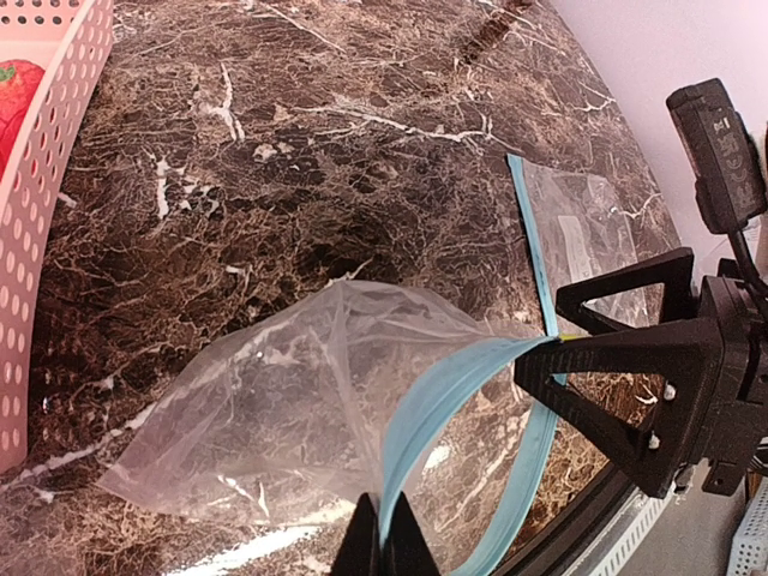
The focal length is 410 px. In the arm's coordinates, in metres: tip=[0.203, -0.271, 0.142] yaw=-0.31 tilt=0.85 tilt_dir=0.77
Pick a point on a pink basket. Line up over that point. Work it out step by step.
Pink basket: at (70, 51)
Spot straight below the gripper: (267, 457)
Gap right in the image ~ -0.136 m
Gap up in the image ~ 0.178 m
Image right, in the arm's axes = (cos(yaw), sin(yaw)) = (cos(-0.31), sin(-0.31)) = (0.952, -0.305)
Image up, in the arm's axes = (-sin(yaw), cos(yaw)) = (0.305, 0.952)
Move = gap right * image right + gap up * image up = -0.136 * (0.952, -0.305) + 0.178 * (0.305, 0.952) = (-0.075, 0.211) m
Target = tip + move = (0.203, -0.271) + (-0.075, 0.211) = (0.128, -0.060) m
Distance to move = sqrt((-0.075)**2 + 0.211**2) = 0.224 m
Lined up before the move (within 0.02 m)? 0.224 >= 0.02, so no
